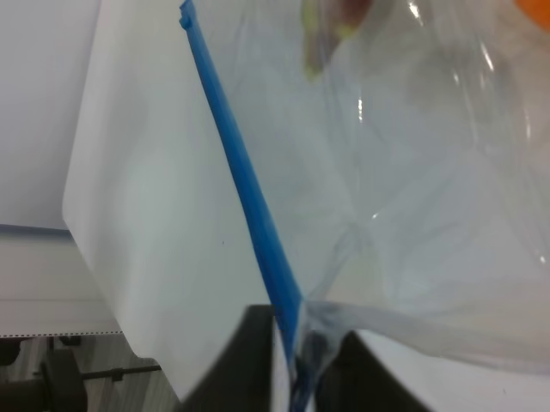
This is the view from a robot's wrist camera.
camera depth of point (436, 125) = 23.9 cm.
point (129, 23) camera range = 62.3 cm.
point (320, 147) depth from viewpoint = 30.7 cm.
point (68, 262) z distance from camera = 94.8 cm.
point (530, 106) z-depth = 20.3 cm.
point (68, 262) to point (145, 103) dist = 50.6 cm.
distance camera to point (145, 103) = 55.2 cm.
